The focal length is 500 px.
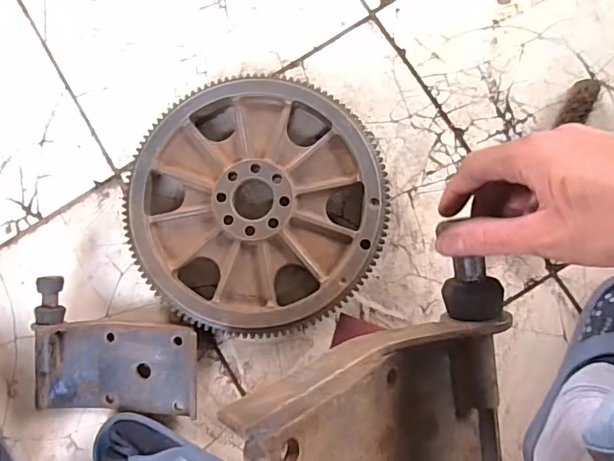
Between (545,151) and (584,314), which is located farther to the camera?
(584,314)

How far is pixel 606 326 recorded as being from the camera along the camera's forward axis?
58.1cm

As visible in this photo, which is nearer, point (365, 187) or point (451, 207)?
point (451, 207)

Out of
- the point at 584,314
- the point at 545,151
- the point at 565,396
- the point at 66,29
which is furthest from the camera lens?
the point at 66,29

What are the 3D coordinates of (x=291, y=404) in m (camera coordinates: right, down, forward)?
(-0.007, 0.076, 0.217)

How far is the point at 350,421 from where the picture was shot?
0.24m

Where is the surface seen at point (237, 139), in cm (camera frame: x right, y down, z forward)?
(-8.8, -11.5, 62.6)

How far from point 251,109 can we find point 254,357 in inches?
12.36

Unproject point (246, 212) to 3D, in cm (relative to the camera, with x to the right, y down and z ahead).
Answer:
(-8.0, -2.4, 65.7)

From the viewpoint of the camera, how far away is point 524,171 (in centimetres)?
26.5

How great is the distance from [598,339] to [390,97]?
0.37 meters

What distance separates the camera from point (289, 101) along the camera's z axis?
2.033 ft

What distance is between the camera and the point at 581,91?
0.63 metres

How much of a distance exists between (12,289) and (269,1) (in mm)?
521

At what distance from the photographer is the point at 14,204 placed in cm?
65.8

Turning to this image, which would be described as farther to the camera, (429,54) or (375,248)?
(429,54)

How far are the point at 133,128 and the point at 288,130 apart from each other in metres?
0.21

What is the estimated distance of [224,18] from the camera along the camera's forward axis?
681mm

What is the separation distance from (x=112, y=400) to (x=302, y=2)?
1.904 ft

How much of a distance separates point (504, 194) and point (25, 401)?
62.8cm

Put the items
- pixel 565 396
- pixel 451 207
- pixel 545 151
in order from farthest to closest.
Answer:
1. pixel 565 396
2. pixel 451 207
3. pixel 545 151

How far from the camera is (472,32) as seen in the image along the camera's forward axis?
0.67 metres

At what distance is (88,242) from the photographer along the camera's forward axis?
2.137 ft
